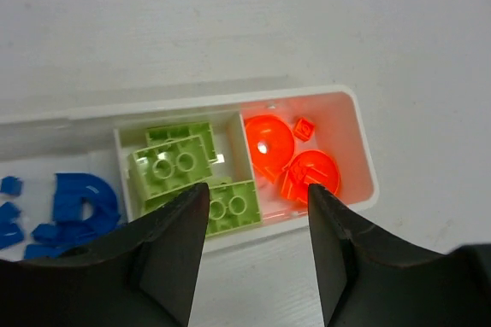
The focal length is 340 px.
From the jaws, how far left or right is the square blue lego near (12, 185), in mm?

165 mm to the left

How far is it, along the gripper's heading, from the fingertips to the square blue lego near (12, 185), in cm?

3.9 cm

